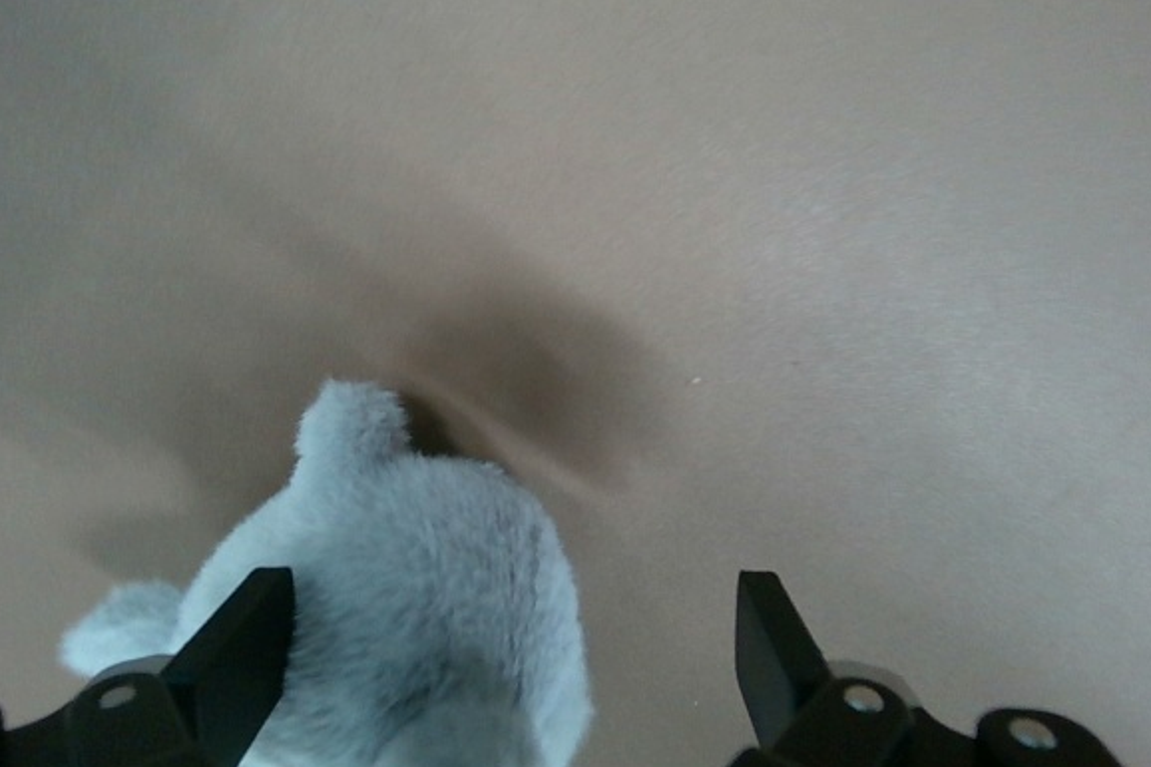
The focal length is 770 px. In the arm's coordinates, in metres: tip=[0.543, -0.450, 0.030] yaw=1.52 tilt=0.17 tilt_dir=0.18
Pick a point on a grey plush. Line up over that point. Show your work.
Grey plush: at (421, 638)
Where the gripper would land: (515, 617)
Gap right in the image ≈ -0.017 m
Gap up in the image ≈ 0.011 m, after correcting for the viewing angle (in raw pixels, the point is below the landing spot)
Image right, in the arm's axes = (cos(yaw), sin(yaw)) = (cos(1.52), sin(1.52)) = (0.051, 0.999)
Image up, in the arm's axes = (-sin(yaw), cos(yaw)) = (-0.999, 0.051)
Move = gap right × image right + gap up × image up = -0.017 × (0.051, 0.999) + 0.011 × (-0.999, 0.051) = (-0.012, -0.016) m
Target = tip + move = (0.543, -0.450) + (-0.012, -0.016) = (0.531, -0.466) m
Length of the move = √((-0.012)² + (-0.016)²) = 0.02000 m
Already lined up (within 0.02 m)? 0.02000 ≥ 0.02, so no
